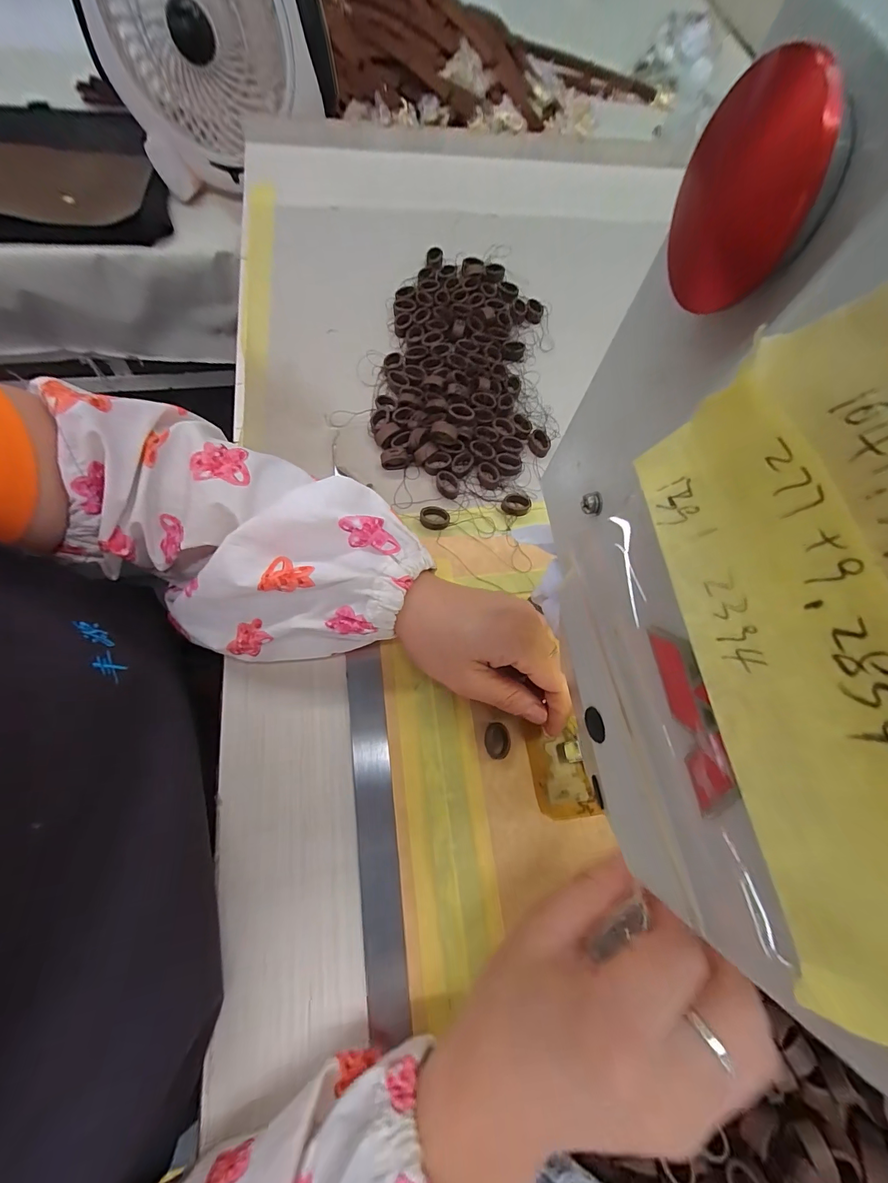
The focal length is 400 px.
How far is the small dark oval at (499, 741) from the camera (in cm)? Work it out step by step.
Endpoints: (497, 721), (497, 760)
Real size ≈ 2.4 cm
Apparent size = 760 - 721 = 39 px
Depth = focal length * real size / apparent size = 400 * 2.4 / 39 = 24.6 cm
